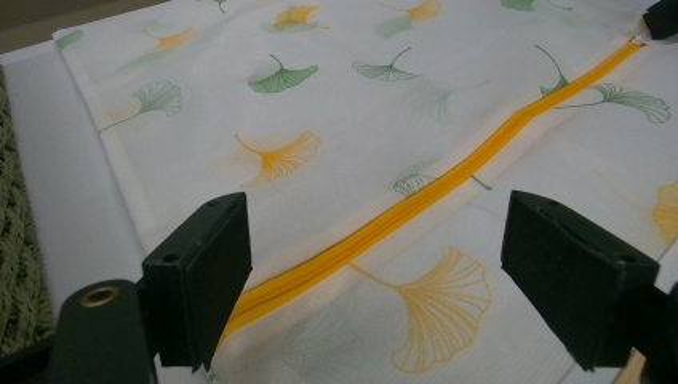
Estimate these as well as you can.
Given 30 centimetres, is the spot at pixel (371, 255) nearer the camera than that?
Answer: yes
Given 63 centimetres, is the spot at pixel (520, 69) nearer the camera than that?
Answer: yes
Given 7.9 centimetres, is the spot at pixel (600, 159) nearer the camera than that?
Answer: no
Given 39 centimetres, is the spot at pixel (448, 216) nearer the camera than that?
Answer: yes
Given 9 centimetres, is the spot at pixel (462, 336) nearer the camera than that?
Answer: no
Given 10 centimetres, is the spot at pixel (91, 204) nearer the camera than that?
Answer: no
